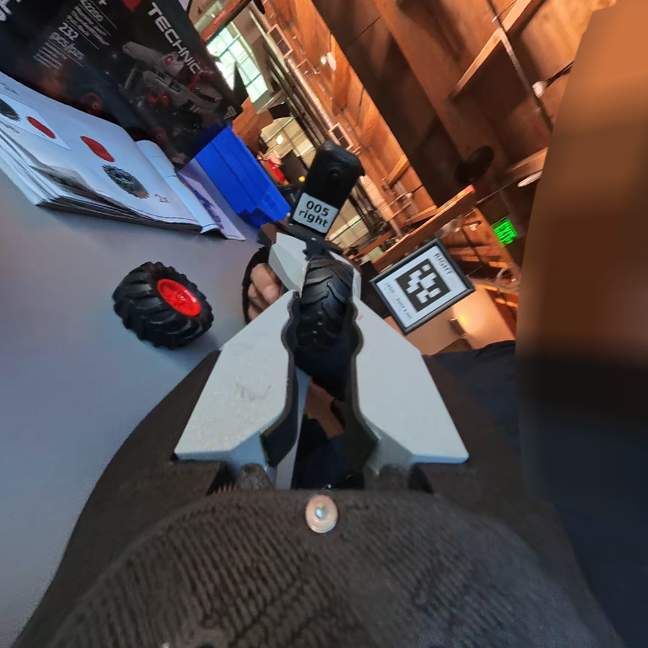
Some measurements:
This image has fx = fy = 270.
What's the depth of pixel (407, 386) in this frame? Measure in cm. Number only.
8
Looking at this photo, what's the depth of pixel (216, 219)? Measure in cm. Number only.
45
Give me the depth of pixel (467, 9). Measure in cm. Number only.
294
So how far away from us is pixel (159, 31) in this picture? Measure in cm. Number only.
25
Which of pixel (356, 356) or pixel (500, 396) is the shorter distance from the camera?
pixel (356, 356)
How far does pixel (66, 201) lie from the point of view of this shot? Measure in cm. Number only.
17
